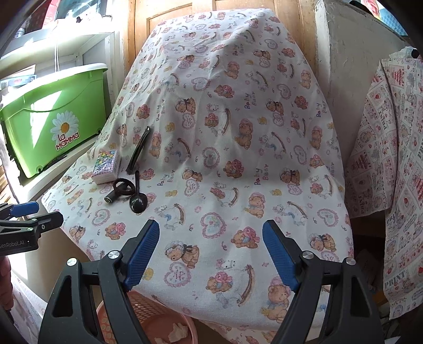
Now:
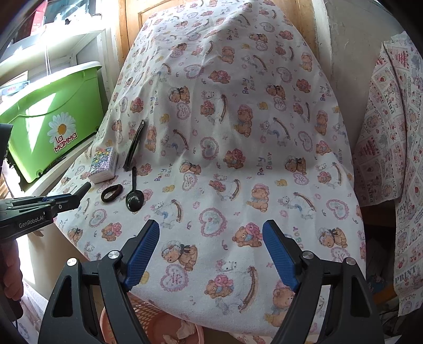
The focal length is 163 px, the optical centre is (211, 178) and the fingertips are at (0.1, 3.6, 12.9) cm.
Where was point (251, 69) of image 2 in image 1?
[254, 85]
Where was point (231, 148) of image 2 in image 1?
[232, 158]
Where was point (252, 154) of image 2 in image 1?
[250, 165]
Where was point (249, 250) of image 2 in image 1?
[247, 251]
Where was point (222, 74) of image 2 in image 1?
[227, 88]
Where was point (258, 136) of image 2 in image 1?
[257, 148]
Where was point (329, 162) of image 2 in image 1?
[322, 175]
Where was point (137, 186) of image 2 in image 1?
[140, 190]
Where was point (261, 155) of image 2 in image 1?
[258, 166]
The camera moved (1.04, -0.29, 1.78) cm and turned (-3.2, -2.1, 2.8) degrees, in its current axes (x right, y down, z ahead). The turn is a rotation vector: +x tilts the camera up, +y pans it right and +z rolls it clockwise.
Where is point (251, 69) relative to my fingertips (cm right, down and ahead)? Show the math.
Same point in image 1: (254, 85)
Lens distortion: too large to triangulate
Depth by eye ~ 22.6 cm
Right of the camera ~ 6.8 cm
Down from the camera ~ -18.4 cm
Offset = (right, down, depth) - fingertips = (6.8, -18.4, 22.6) - (0.1, 3.6, 12.9) = (6.7, -22.0, 9.7) cm
Is that point where the fingertips would close? no
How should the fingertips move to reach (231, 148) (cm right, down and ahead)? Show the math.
Same point in image 1: (232, 158)
Lens distortion: small
Without the rotation = (232, 158) rotated by (3.2, 2.1, -2.8) degrees = (237, 147)
Disparity in x = 237 - 231 = 6 px, too small to triangulate
Depth by eye ~ 23.8 cm
Right of the camera ~ 3.1 cm
Down from the camera ~ -4.5 cm
Offset = (right, down, depth) - fingertips = (3.1, -4.5, 23.8) - (0.1, 3.6, 12.9) = (3.0, -8.1, 10.9) cm
Is that point where the fingertips would close? no
